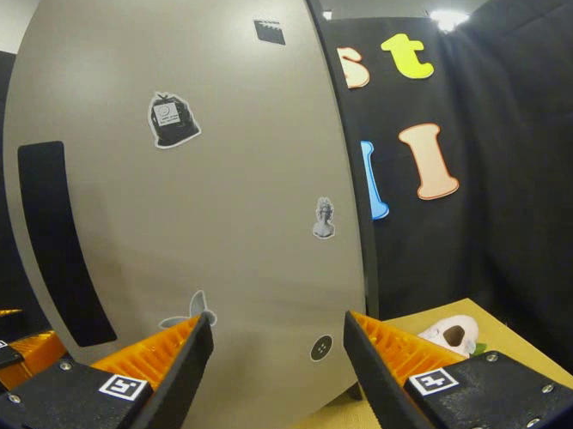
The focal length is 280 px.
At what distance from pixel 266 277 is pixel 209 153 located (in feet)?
0.407

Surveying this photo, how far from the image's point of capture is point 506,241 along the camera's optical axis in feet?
2.305

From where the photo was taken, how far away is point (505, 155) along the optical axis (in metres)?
0.674

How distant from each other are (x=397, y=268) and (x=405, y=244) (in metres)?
0.091

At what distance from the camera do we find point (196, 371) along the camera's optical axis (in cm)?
10.8

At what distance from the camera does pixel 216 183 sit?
0.190m

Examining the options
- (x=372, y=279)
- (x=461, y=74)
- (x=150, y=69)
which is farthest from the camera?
(x=461, y=74)

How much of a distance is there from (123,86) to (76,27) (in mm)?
67

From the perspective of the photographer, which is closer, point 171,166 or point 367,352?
point 367,352

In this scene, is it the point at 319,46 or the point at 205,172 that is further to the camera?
the point at 319,46

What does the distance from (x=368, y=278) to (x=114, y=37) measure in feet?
1.309

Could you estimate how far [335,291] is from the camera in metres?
0.306

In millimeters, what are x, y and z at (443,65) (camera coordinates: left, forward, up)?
(-628, 792, 639)

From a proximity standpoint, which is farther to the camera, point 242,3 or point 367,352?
point 242,3

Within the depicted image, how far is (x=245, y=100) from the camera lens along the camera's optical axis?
20.7 cm

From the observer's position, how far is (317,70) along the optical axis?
0.932 ft

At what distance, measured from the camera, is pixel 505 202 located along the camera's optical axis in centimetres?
69.9

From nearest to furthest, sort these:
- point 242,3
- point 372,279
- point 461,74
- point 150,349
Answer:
point 150,349
point 242,3
point 372,279
point 461,74

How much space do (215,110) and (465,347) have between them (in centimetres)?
64.8

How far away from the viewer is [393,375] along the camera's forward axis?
82 millimetres

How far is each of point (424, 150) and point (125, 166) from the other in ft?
2.962

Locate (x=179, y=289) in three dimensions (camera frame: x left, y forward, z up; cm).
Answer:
(7.0, 16.7, -5.8)

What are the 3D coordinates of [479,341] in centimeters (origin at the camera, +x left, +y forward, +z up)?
(-49.5, 50.0, -38.1)
